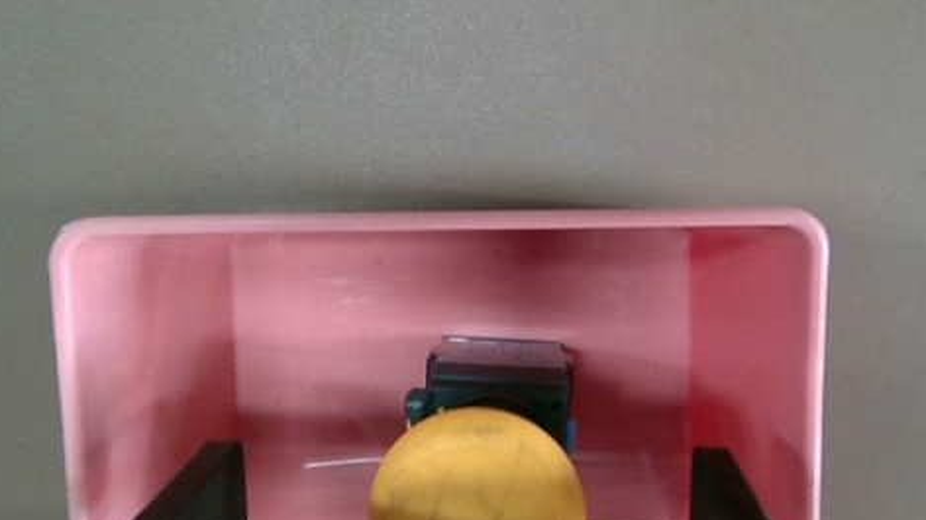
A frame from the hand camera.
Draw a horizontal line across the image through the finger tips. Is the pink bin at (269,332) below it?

No.

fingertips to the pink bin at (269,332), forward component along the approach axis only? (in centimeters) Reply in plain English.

In the pointing direction, the distance still to close between the jaws and the pink bin at (269,332) is 4.8 cm.

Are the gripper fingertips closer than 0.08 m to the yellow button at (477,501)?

Yes.

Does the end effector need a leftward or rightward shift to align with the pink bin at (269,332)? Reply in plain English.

In the photo, the pink bin at (269,332) is found to the left of the gripper.

